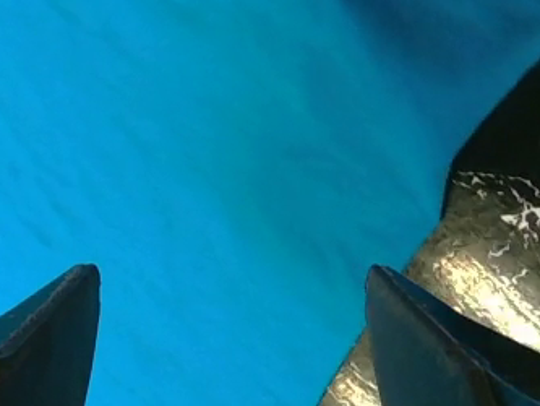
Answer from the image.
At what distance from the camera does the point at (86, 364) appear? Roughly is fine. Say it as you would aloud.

One hundred thirty-three millimetres.

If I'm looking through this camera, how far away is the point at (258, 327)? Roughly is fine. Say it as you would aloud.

Two hundred thirty millimetres.

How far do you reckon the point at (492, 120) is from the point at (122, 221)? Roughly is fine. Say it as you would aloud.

One hundred forty-eight millimetres.

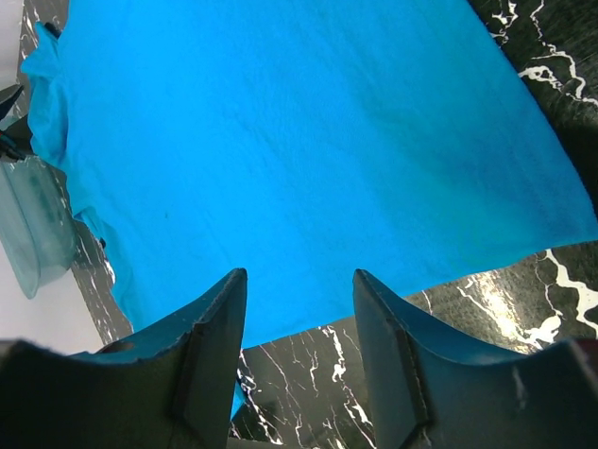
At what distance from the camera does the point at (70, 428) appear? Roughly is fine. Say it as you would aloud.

Forty-two millimetres.

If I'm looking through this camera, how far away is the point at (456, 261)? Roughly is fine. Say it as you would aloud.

Two hundred seven millimetres.

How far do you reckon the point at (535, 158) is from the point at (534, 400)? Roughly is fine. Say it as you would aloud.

One hundred sixty millimetres.

